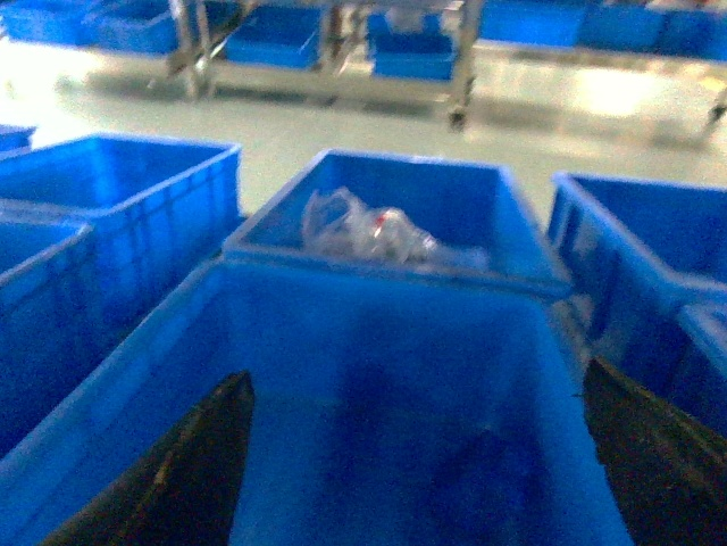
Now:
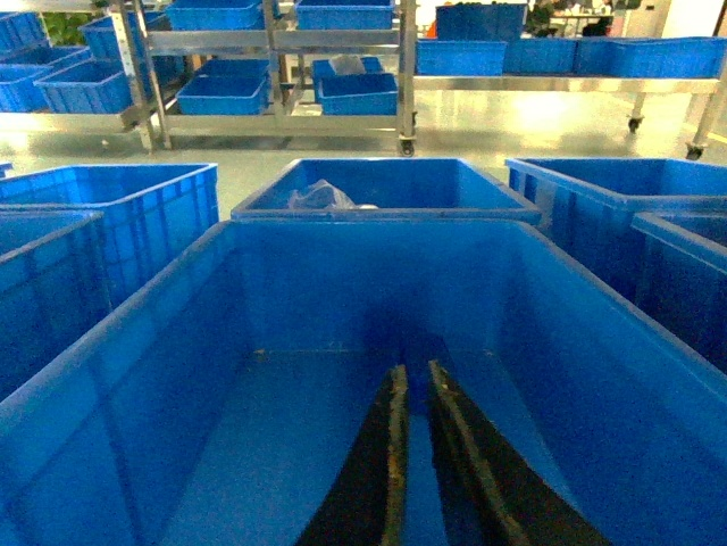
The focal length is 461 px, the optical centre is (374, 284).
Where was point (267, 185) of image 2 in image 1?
[277, 198]
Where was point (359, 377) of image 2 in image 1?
[340, 443]
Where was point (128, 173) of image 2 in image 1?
[151, 149]
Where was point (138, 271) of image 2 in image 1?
[136, 277]
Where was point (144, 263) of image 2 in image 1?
[145, 268]
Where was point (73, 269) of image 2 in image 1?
[52, 294]
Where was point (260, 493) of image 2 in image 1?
out of view
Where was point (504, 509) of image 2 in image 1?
on the gripper
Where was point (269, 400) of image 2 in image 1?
hidden
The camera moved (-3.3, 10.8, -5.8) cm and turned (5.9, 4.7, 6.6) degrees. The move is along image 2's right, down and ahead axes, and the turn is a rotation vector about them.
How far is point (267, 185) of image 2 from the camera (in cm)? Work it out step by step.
Match in image 1: (277, 198)
Lens distortion: small
Corrected for the turn = (277, 198) rotated by (-5.9, -4.7, -6.6) degrees = (232, 259)
Shift in y = 259 - 185 = 74 px
Pixels from centre = 259 - 284 = -25 px
Depth = (focal length * move down - pixels from centre * move ahead) / shift = (461 * 10.8 - (-25) * (-5.8)) / 74 = (4978.8 - 145) / 74 = 4833.8 / 74 = 65.3 cm
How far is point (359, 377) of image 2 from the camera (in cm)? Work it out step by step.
Match in image 1: (340, 443)
Lens distortion: small
Corrected for the turn = (340, 443) rotated by (-5.9, -4.7, -6.6) degrees = (322, 505)
Shift in y = 505 - 377 = 128 px
Pixels from centre = 505 - 284 = 221 px
Depth = (focal length * move down - pixels from centre * move ahead) / shift = (461 * 10.8 - 221 * (-5.8)) / 128 = (4978.8 - (-1281.8)) / 128 = 6260.6 / 128 = 48.9 cm
